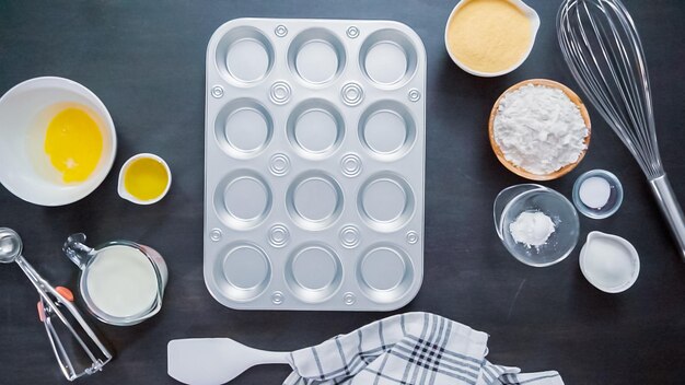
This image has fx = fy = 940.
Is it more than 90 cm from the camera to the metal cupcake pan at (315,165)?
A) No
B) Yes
B) Yes

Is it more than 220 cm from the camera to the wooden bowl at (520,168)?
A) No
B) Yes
A) No

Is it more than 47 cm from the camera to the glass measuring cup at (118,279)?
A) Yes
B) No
A) Yes

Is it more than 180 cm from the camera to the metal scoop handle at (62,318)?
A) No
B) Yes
A) No

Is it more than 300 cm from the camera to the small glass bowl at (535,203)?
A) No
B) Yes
A) No

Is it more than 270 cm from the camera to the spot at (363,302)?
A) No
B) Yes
A) No

